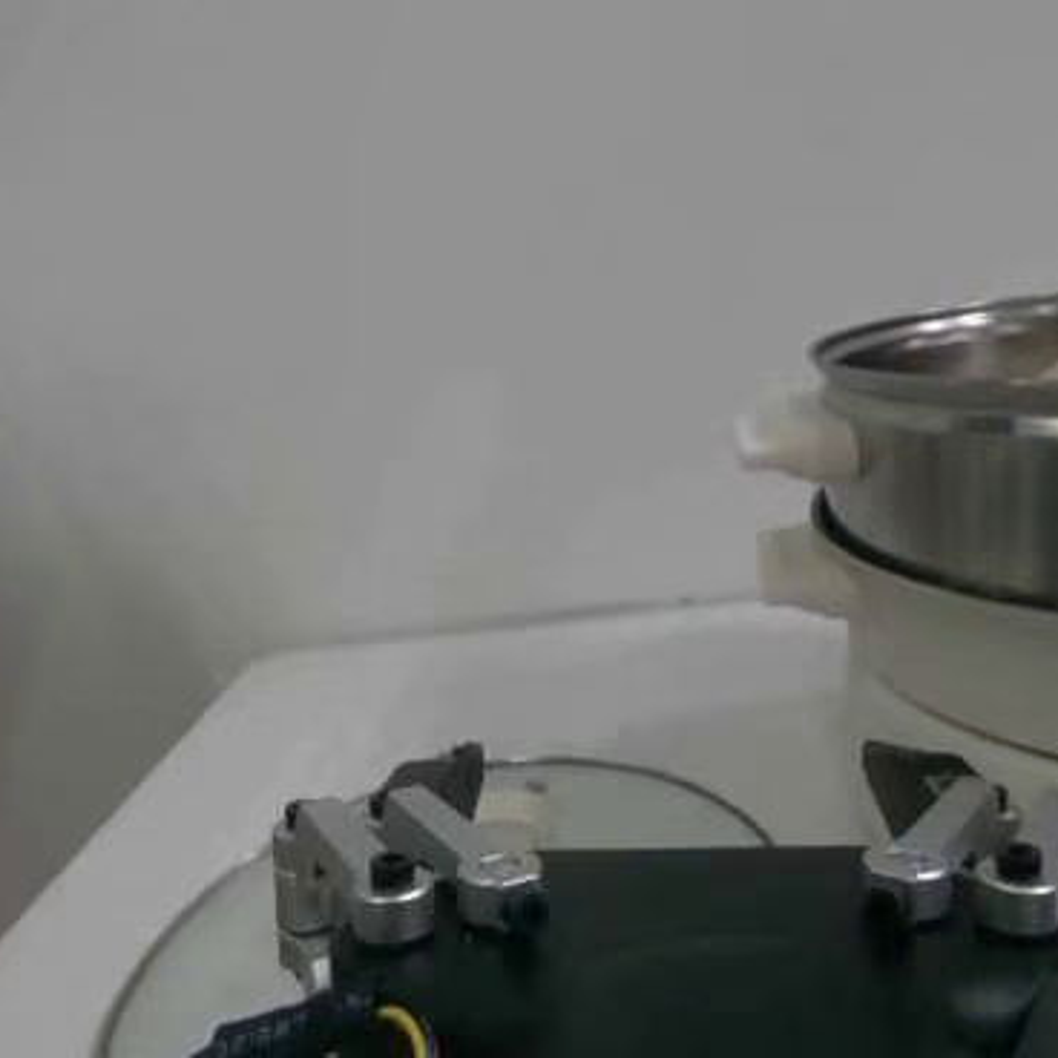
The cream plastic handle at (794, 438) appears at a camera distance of 37.3 cm.
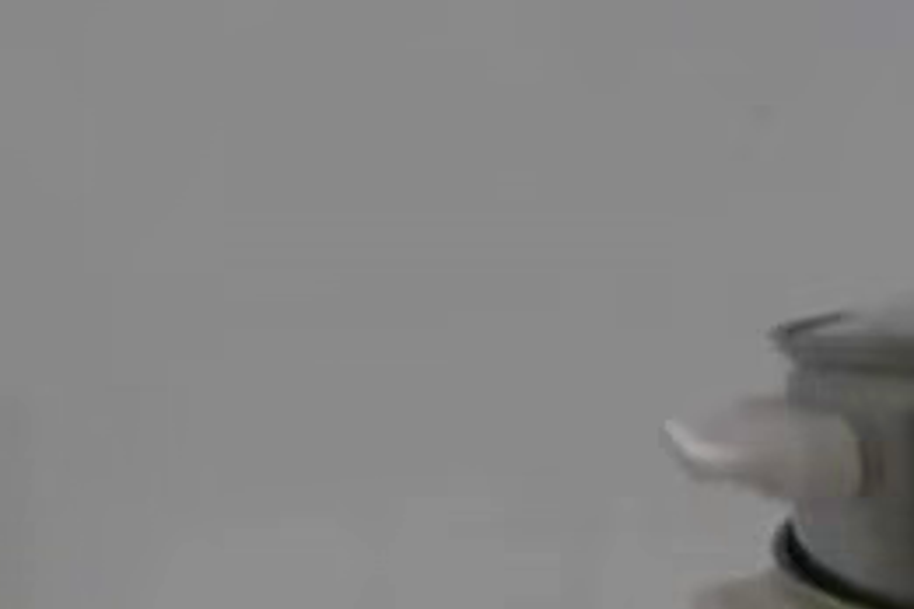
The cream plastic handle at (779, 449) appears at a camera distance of 32.3 cm.
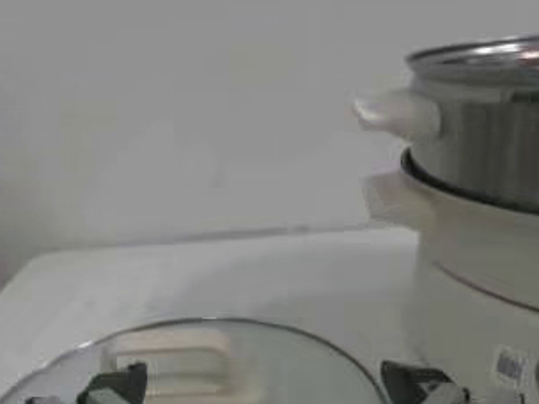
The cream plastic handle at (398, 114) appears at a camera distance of 35.8 cm.
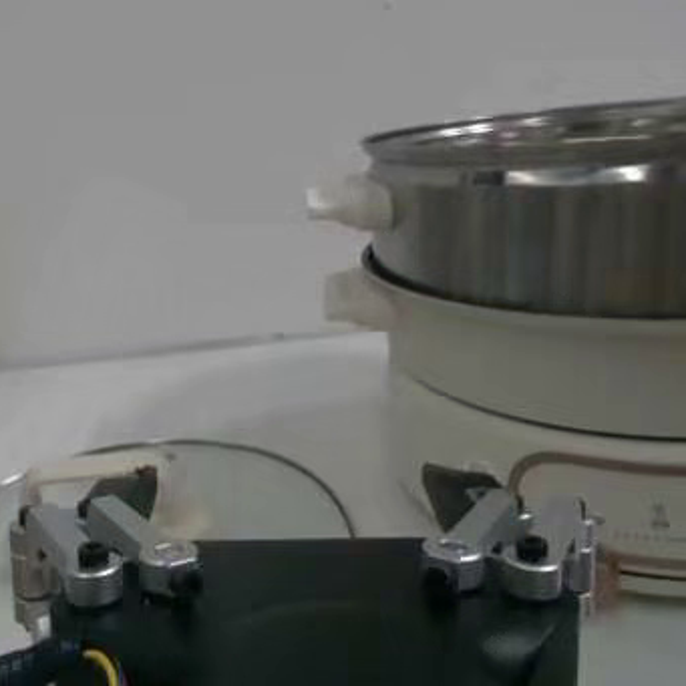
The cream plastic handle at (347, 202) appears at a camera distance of 36.5 cm.
